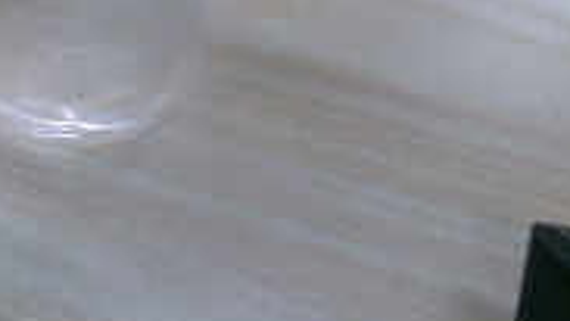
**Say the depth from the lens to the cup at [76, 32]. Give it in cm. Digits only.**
13.1

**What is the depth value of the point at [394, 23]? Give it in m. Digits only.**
0.144

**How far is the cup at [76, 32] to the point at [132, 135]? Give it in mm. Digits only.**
26

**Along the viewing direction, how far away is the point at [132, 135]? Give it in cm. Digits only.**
12.1

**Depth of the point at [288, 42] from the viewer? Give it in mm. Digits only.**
138

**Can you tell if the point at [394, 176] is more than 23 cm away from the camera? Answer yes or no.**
No.

